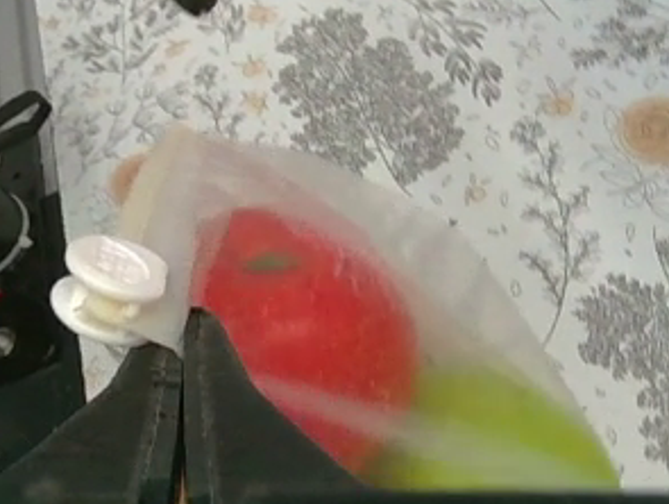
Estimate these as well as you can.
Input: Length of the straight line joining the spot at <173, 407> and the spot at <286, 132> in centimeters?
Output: 45.3 centimeters.
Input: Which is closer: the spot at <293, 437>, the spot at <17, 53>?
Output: The spot at <293, 437>.
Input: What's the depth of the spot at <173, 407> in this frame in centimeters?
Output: 10.0 centimeters.
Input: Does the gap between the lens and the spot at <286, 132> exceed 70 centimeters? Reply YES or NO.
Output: NO.
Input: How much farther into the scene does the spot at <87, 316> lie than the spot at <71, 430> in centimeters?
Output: 2.7 centimeters.
